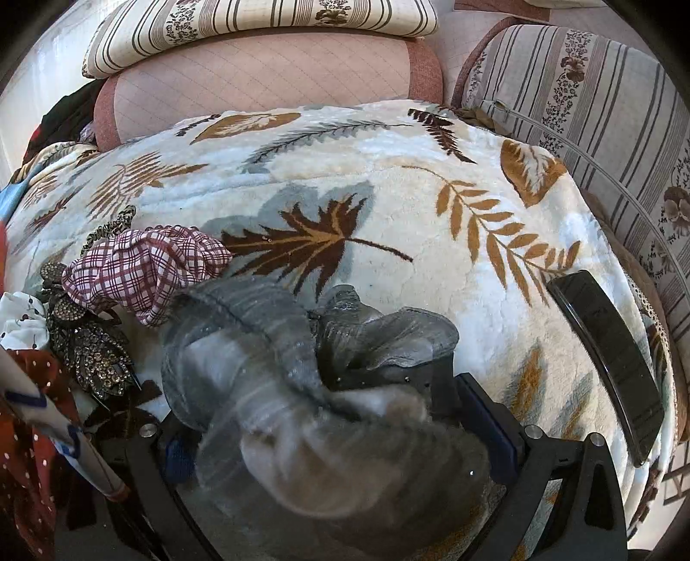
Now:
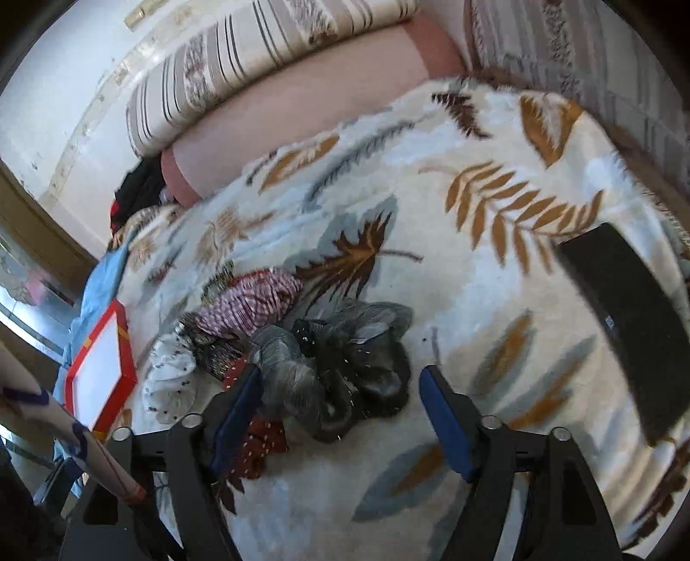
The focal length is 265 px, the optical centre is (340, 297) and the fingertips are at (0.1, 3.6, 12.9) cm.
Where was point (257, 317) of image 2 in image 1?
[163, 288]
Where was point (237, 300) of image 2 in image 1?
[135, 249]
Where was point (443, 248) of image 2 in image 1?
[438, 254]
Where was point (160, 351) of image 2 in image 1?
[4, 313]
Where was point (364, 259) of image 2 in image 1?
[328, 243]
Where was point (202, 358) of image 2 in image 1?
[59, 343]
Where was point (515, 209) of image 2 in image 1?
[505, 234]
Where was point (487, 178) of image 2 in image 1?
[475, 197]
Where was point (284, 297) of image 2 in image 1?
[209, 265]
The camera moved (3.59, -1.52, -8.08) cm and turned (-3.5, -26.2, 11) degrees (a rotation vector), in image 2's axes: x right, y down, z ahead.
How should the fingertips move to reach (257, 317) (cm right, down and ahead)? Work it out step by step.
Same point in image 1: (163, 288)
Lens distortion: too large to triangulate
Depth by eye ≈ 18.2 cm
Right of the camera ≈ -5.9 cm
Down from the camera ≈ 1.4 cm
From the fingertips = (right, down, depth) - fingertips = (-5.9, 1.4, 18.2) - (0.1, 3.6, 12.9) = (-6.0, -2.2, 5.3) cm
Between the fingers? no
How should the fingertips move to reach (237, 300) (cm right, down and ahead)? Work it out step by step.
Same point in image 1: (135, 249)
Lens distortion: too large to triangulate
Depth by eye ≈ 18.7 cm
Right of the camera ≈ -7.7 cm
Down from the camera ≈ 0.2 cm
From the fingertips = (right, down, depth) - fingertips = (-7.7, 0.2, 18.7) - (0.1, 3.6, 12.9) = (-7.8, -3.4, 5.8) cm
Between the fingers? no
